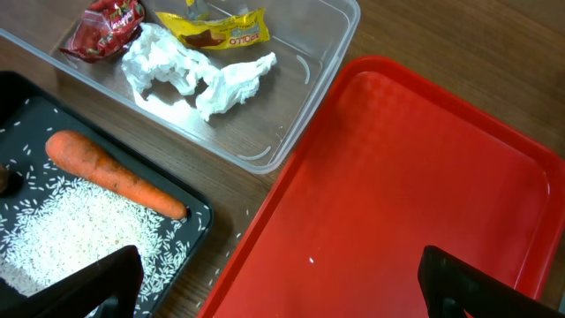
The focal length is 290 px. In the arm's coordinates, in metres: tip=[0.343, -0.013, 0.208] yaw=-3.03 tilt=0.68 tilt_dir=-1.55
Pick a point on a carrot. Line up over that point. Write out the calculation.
Carrot: pixel (75, 154)
Where the gripper would land: (266, 236)
Error right in the picture ≈ -0.188 m
Error up in the picture ≈ 0.077 m
Picture right, in the arm's axes = (cos(yaw), sin(yaw)) = (cos(-3.03), sin(-3.03)) = (-0.994, -0.111)
Picture up, in the arm's axes = (-sin(yaw), cos(yaw)) = (0.111, -0.994)
Move = error right × picture right + error up × picture up = -0.188 × (-0.994, -0.111) + 0.077 × (0.111, -0.994) = (0.195, -0.056) m
Target = tip + move = (0.343, -0.013) + (0.195, -0.056) = (0.538, -0.069) m
Distance to move = √(0.195² + (-0.056)²) = 0.203 m
Lined up before moving (within 0.02 m)? 0.203 ≥ 0.02, so no
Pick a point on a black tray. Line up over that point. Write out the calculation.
Black tray: pixel (30, 107)
Where the gripper would land: (266, 236)
Error right in the picture ≈ -0.266 m
Error up in the picture ≈ 0.138 m
Picture right, in the arm's axes = (cos(yaw), sin(yaw)) = (cos(-3.03), sin(-3.03)) = (-0.994, -0.111)
Picture up, in the arm's axes = (-sin(yaw), cos(yaw)) = (0.111, -0.994)
Move = error right × picture right + error up × picture up = -0.266 × (-0.994, -0.111) + 0.138 × (0.111, -0.994) = (0.280, -0.108) m
Target = tip + move = (0.343, -0.013) + (0.280, -0.108) = (0.623, -0.121) m
Distance to move = √(0.280² + (-0.108)²) = 0.300 m
Lined up before moving (within 0.02 m)? 0.300 ≥ 0.02, so no
